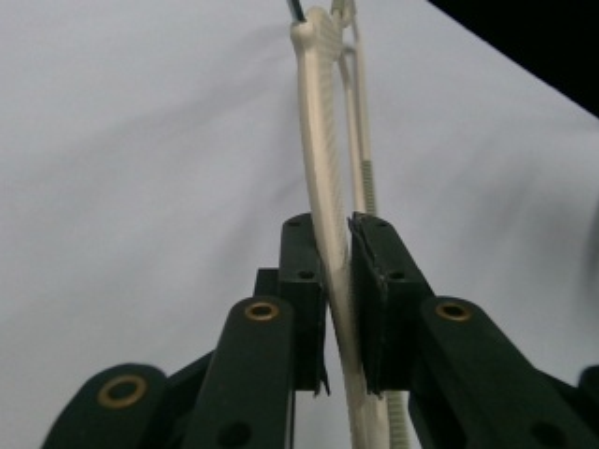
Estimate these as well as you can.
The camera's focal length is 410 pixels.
Need depth of the spot at x=261, y=131 from the camera. Report lengths in cm. 22.6 cm
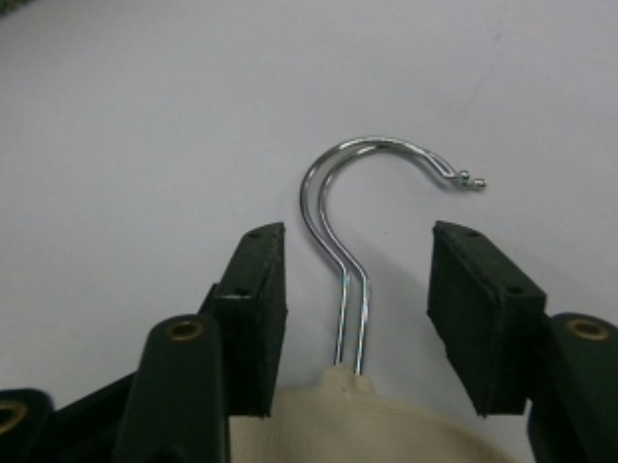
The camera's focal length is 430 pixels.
Need depth of the spot at x=72, y=86 from the camera. Report lengths in cm. 17.2 cm
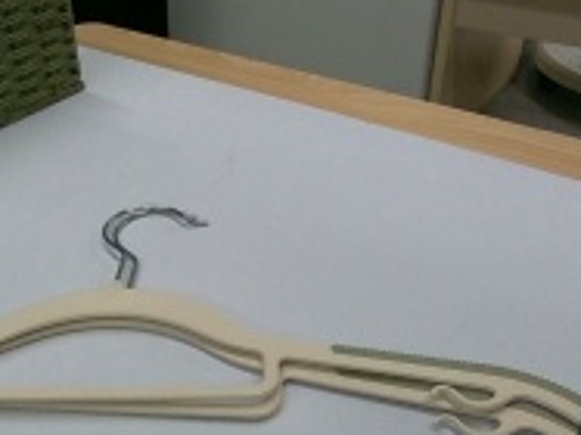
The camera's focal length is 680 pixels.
Need depth of the spot at x=293, y=23 from the camera. Report lengths in cm. 164.8 cm
